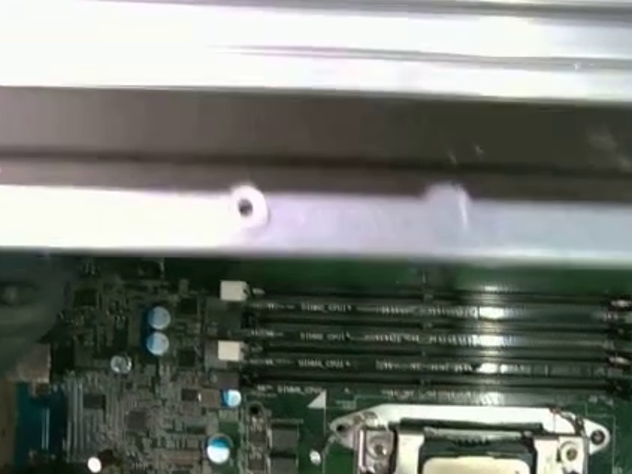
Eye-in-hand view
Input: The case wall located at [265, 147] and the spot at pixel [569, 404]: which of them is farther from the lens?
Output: The spot at pixel [569, 404]
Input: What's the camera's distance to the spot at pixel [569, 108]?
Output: 7.1 cm
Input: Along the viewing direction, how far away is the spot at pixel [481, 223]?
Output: 7.1 cm
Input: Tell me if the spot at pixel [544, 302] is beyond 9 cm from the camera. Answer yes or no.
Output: Yes
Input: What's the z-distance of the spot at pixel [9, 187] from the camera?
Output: 6.5 cm
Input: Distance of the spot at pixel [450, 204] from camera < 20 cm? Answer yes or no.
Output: Yes
